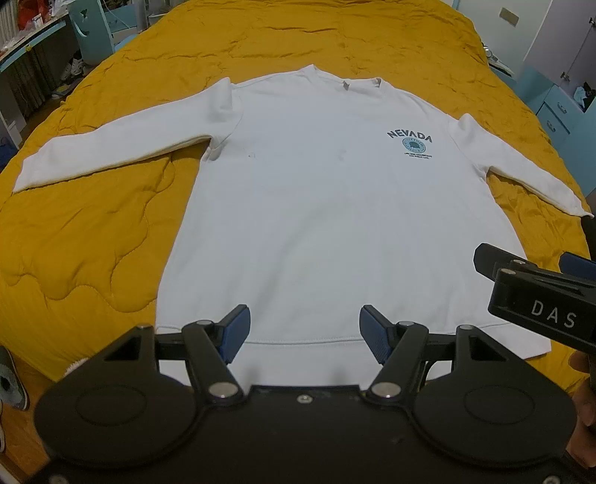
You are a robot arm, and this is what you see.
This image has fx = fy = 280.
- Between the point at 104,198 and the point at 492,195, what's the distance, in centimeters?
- Approximately 63.4 cm
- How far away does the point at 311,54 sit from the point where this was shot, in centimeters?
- Approximately 62.0 cm
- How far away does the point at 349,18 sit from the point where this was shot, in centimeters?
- Approximately 89.4 cm
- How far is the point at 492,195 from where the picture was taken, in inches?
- Approximately 16.6 in
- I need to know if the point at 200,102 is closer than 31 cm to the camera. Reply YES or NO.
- NO
